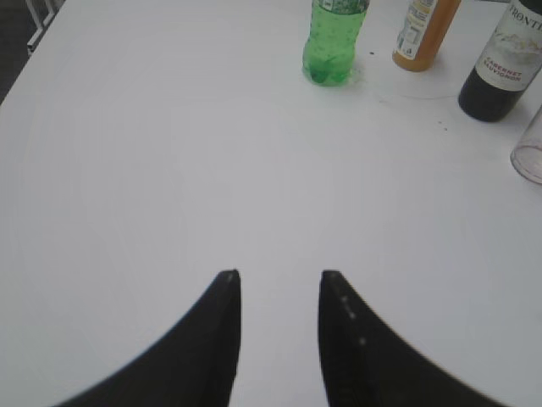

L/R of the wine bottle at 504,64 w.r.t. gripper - Right
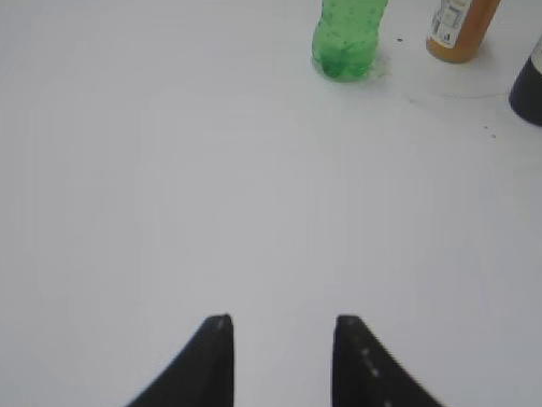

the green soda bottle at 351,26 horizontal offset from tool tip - Right 5.7 centimeters
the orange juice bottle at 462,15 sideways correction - Right 15.7 centimeters
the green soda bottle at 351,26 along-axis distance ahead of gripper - 35.6 centimeters
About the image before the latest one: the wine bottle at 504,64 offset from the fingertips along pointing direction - 30.8 centimeters
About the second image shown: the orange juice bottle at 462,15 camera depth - 45.7 centimeters
